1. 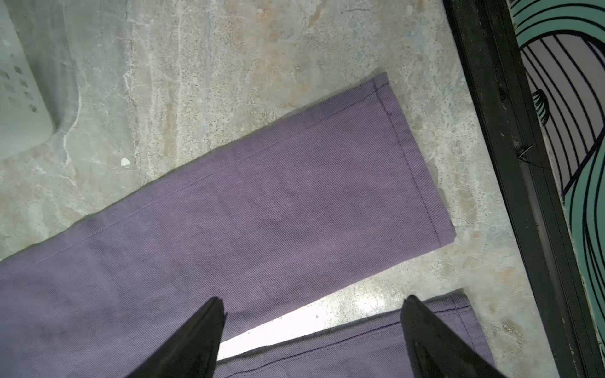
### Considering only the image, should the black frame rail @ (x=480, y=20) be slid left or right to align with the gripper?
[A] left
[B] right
[A]

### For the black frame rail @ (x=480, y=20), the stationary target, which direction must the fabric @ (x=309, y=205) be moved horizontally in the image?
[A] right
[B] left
[A]

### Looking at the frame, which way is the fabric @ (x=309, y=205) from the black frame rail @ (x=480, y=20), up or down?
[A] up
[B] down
[B]

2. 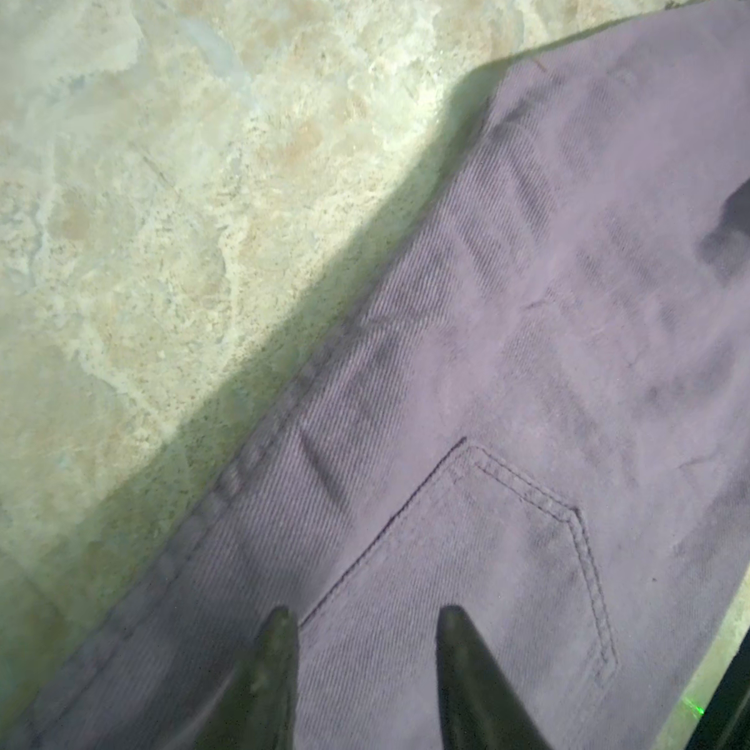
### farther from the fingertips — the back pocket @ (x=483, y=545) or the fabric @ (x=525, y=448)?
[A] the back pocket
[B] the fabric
[B]

